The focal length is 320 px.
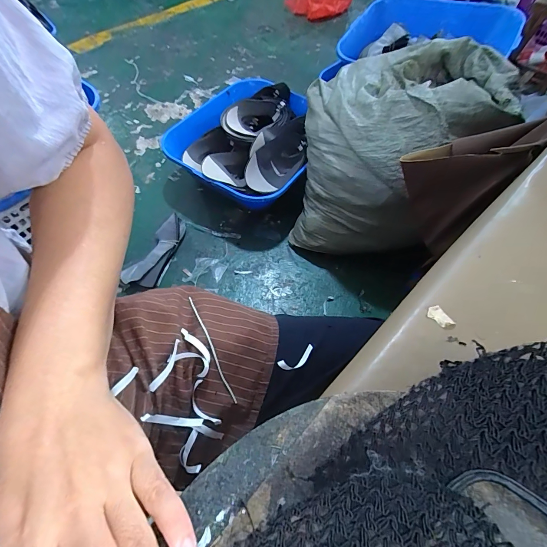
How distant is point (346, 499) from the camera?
168 mm

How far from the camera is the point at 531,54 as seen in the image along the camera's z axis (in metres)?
1.261

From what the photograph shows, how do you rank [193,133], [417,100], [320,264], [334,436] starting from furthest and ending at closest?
[193,133]
[320,264]
[417,100]
[334,436]

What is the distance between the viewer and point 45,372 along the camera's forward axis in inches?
7.58

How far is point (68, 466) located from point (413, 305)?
25.7 centimetres

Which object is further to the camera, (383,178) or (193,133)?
(193,133)

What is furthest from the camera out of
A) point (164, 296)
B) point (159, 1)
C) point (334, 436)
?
point (159, 1)

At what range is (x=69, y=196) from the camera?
0.246 m

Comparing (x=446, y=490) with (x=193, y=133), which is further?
(x=193, y=133)

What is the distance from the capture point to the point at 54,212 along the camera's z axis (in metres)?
0.244

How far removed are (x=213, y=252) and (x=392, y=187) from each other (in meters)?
0.624

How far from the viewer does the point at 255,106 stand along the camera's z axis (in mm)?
1225

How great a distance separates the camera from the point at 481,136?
53.8 cm

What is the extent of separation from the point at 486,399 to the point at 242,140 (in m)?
1.140

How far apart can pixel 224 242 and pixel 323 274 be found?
0.370m

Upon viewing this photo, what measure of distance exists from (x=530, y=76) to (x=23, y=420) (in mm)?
1604

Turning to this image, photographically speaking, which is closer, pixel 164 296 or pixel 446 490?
pixel 446 490

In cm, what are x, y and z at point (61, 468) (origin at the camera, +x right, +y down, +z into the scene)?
(-11.1, 10.2, 16.9)

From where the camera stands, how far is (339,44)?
3.842 feet

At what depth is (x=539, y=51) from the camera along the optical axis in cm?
122.3

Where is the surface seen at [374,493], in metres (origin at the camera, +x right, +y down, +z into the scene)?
(0.052, 0.114, 0.167)

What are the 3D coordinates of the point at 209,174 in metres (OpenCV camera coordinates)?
(-0.213, -0.329, 1.076)
